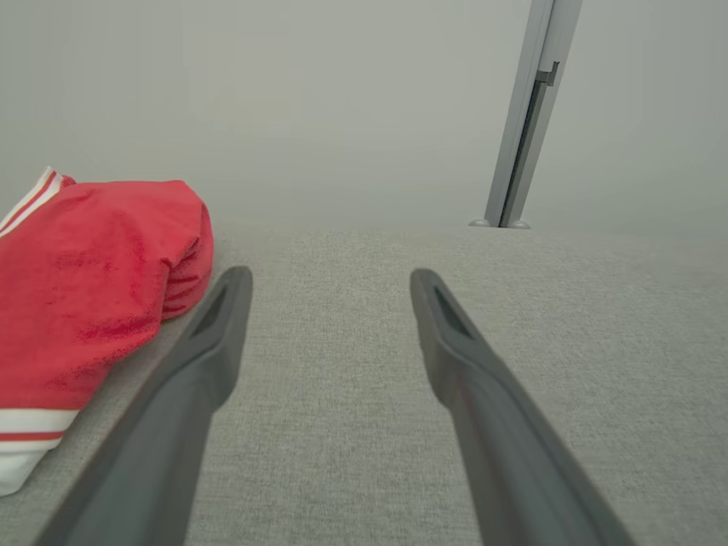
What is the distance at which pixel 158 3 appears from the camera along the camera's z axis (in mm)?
561

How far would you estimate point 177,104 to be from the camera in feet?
2.10

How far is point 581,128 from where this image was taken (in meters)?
0.66

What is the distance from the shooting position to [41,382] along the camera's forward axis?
18.4 cm

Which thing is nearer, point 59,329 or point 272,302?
point 59,329

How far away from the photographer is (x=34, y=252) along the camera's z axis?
0.692 feet

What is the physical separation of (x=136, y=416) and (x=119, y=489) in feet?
0.04

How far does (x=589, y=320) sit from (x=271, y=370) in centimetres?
22.0

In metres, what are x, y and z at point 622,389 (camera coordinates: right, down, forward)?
(0.148, 0.067, 0.246)

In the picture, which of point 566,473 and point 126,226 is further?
point 126,226

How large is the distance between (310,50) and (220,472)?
58.7 centimetres

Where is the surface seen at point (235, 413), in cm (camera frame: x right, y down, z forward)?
(-6.8, 7.4, 21.9)

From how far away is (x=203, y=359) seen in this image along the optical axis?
0.08m

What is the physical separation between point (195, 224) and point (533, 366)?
240mm

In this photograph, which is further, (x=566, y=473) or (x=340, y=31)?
(x=340, y=31)

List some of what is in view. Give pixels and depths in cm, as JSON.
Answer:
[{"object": "garment", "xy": [14, 324], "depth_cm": 19.1}]

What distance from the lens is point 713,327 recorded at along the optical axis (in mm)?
300

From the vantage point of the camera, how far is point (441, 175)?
2.310 ft
